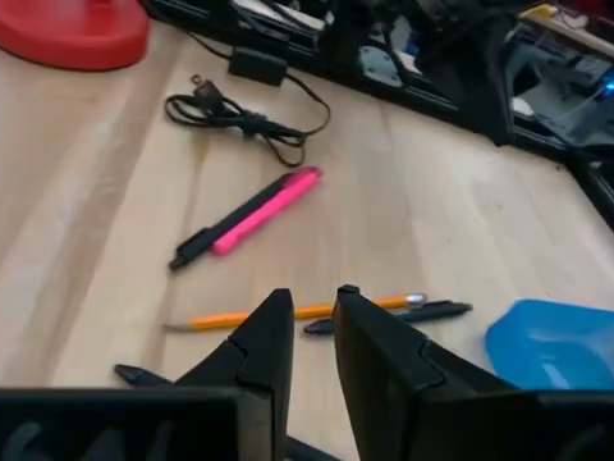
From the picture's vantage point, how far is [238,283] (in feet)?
0.85

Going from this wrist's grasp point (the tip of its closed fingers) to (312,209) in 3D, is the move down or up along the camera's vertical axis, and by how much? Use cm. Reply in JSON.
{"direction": "up", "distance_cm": 3.6}

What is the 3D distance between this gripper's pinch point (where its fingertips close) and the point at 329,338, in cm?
15.8

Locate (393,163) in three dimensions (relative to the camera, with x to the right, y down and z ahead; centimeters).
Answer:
(8.6, -6.8, 43.1)

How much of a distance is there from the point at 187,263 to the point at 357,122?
11.14 inches

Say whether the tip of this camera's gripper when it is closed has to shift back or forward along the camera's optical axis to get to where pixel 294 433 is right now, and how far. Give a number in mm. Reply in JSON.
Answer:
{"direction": "forward", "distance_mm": 103}

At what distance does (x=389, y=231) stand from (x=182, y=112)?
20.1 cm

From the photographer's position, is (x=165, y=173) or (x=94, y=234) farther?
(x=165, y=173)

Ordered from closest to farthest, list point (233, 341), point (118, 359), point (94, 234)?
1. point (233, 341)
2. point (118, 359)
3. point (94, 234)

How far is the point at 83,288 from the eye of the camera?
214 millimetres

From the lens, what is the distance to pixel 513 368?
0.28m

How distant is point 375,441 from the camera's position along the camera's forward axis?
0.252ft

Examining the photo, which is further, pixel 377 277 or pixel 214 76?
pixel 214 76

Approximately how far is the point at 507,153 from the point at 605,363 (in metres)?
0.29

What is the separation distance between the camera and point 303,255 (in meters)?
0.30

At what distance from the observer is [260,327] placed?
7.9 cm

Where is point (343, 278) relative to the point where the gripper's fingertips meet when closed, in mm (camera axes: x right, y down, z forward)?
(24, 15, 189)

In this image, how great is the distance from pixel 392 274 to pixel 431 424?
269mm

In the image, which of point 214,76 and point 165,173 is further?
point 214,76

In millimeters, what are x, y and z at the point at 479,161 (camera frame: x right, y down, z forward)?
(201, -81, 510)

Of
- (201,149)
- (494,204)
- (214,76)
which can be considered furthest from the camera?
(494,204)

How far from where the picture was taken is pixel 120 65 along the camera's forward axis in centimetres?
35.5

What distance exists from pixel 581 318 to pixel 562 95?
3.85m

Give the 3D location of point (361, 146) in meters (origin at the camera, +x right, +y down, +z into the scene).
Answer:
(0.054, -0.085, 0.429)

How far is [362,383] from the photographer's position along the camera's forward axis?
82 mm

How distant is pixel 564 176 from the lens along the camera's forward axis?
1.907 ft

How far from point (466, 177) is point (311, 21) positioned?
274mm
